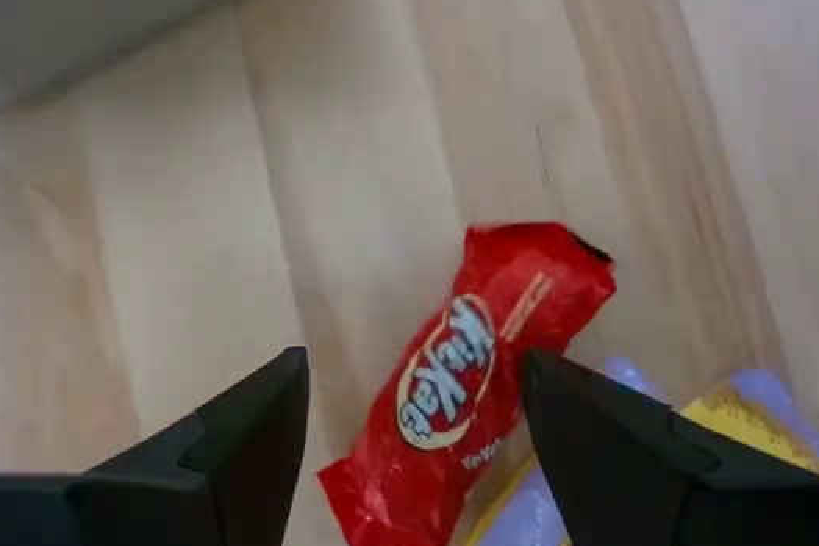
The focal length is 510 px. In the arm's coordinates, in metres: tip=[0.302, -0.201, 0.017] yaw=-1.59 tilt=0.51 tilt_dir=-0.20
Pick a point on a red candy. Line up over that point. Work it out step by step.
Red candy: pixel (469, 384)
Where the gripper would land: (415, 367)
Offset right in the image ≈ 0.011 m
Offset up in the image ≈ -0.004 m
Image right, in the arm's axes = (cos(yaw), sin(yaw)) = (cos(-1.59), sin(-1.59)) = (-0.019, -1.000)
Image up, in the arm's axes = (-sin(yaw), cos(yaw)) = (1.000, -0.019)
Move = offset right · image right + offset up · image up = 0.011 · (-0.019, -1.000) + (-0.004) · (1.000, -0.019) = (-0.004, -0.011) m
New position = tip + move = (0.302, -0.201) + (-0.004, -0.011) = (0.298, -0.212) m
Length of the move = √((-0.004)² + (-0.011)²) = 0.012 m
Lined up before moving (within 0.02 m)? 0.012 < 0.02, so yes
